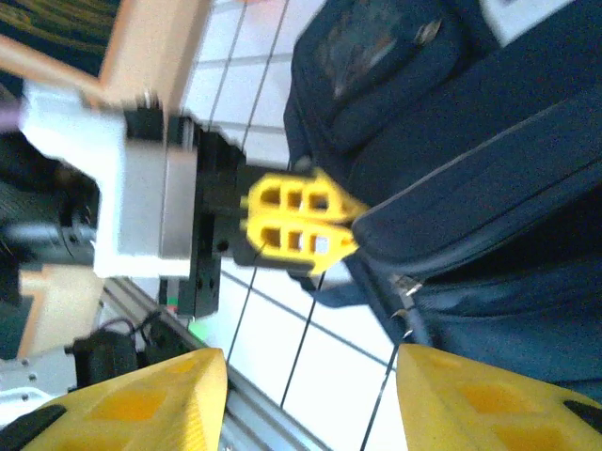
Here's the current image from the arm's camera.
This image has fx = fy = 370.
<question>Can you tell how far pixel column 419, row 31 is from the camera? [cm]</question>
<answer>26.6</answer>
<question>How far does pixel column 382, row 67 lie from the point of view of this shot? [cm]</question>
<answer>28.3</answer>
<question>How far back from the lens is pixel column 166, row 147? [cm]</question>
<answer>11.7</answer>
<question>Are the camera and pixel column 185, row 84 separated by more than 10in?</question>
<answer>Yes.</answer>
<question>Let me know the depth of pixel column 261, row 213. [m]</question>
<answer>0.174</answer>
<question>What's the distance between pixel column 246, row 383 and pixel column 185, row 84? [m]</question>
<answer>0.511</answer>
